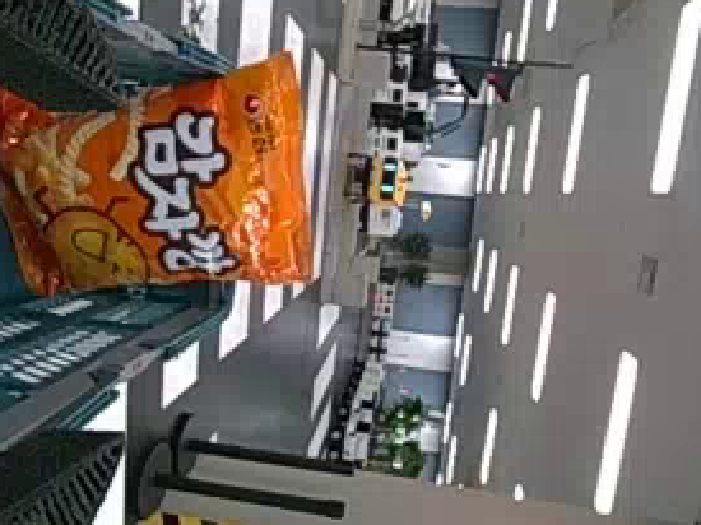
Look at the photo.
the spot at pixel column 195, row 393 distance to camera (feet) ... 9.5
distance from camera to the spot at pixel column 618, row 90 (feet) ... 16.2
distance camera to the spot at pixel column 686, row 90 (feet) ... 11.9
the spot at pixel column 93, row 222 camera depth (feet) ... 1.3
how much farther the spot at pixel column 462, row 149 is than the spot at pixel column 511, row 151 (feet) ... 8.9
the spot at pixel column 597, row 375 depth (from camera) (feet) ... 15.0
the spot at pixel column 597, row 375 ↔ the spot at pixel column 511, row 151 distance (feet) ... 19.9
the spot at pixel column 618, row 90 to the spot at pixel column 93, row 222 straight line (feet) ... 17.8
